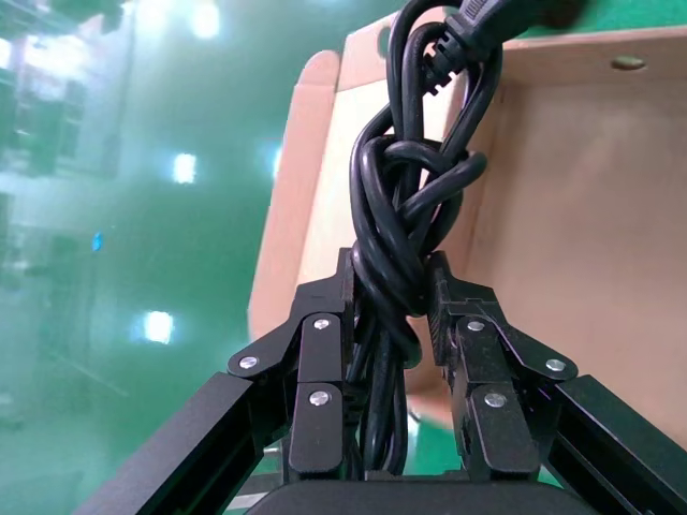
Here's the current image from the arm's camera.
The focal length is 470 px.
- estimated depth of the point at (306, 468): 8.1 cm
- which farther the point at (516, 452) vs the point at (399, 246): The point at (399, 246)
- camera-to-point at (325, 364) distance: 10.6 cm
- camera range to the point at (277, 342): 11.8 cm
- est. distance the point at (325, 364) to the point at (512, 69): 27.4 cm
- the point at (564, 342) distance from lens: 29.2 cm
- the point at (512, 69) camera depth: 30.5 cm
